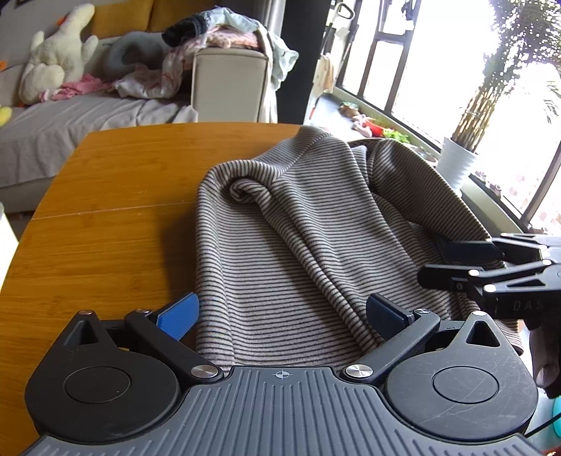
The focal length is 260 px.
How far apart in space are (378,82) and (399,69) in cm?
48.2

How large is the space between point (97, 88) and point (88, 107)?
286 mm

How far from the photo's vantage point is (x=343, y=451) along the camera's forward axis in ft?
0.120

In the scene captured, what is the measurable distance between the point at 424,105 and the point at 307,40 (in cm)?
175.7

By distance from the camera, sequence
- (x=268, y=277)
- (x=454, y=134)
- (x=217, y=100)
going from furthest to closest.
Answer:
(x=454, y=134) > (x=217, y=100) > (x=268, y=277)

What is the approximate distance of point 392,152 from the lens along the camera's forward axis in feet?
0.963

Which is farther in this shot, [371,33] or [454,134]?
[371,33]

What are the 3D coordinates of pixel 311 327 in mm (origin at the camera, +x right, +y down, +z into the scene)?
(21, 65, 171)

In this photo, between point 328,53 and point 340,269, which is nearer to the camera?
point 340,269

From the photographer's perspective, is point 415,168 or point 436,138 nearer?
point 415,168

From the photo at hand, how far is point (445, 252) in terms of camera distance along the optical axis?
0.234m

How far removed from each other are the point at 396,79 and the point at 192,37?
8.648 ft

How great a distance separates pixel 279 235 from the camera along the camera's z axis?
22.7 centimetres

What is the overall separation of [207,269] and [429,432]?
15.4cm

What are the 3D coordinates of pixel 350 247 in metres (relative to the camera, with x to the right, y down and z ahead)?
(0.061, 0.014, 0.227)

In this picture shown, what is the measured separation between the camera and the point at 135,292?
17.8 cm

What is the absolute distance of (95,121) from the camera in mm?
661

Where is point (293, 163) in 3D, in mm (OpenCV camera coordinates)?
(13, -74, 279)

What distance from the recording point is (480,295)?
126 millimetres

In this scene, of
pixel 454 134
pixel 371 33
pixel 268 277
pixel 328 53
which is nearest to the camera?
pixel 268 277

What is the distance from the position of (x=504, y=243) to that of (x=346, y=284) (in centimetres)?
16.8

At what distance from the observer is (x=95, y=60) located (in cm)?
84.4

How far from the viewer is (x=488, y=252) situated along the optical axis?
0.632ft
